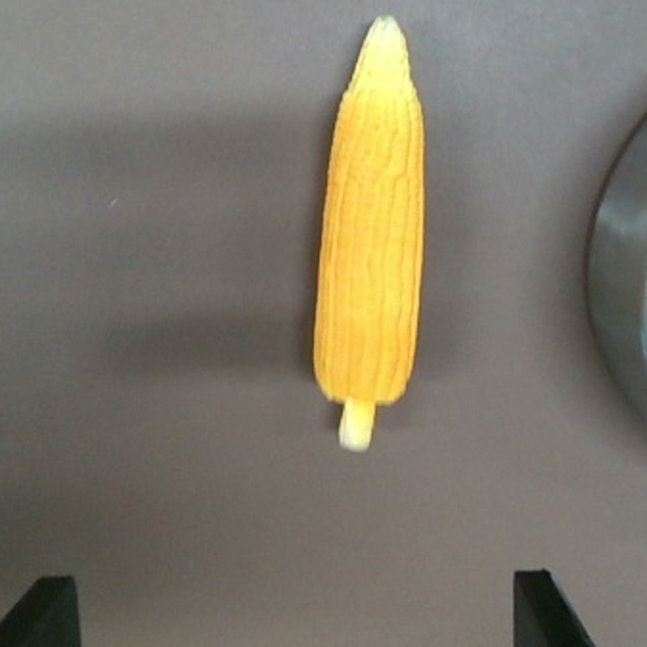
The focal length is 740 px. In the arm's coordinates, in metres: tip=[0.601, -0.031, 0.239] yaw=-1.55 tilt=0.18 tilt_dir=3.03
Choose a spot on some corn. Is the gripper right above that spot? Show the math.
Corn: pixel (366, 332)
Spot straight below the gripper: (329, 323)
Error right in the picture ≈ 0.018 m
Error up in the picture ≈ -0.003 m
Picture right, in the arm's axes = (cos(yaw), sin(yaw)) = (cos(-1.55), sin(-1.55)) = (0.021, -1.000)
Picture up, in the arm's axes = (-sin(yaw), cos(yaw)) = (1.000, 0.021)
Move = error right · picture right + error up · picture up = 0.018 · (0.021, -1.000) + (-0.003) · (1.000, 0.021) = (-0.003, -0.018) m
New position = tip + move = (0.601, -0.031) + (-0.003, -0.018) = (0.598, -0.049) m
Distance to move = √((-0.003)² + (-0.018)²) = 0.018 m
Lined up (within 0.02 m)? 0.018 < 0.02, so yes
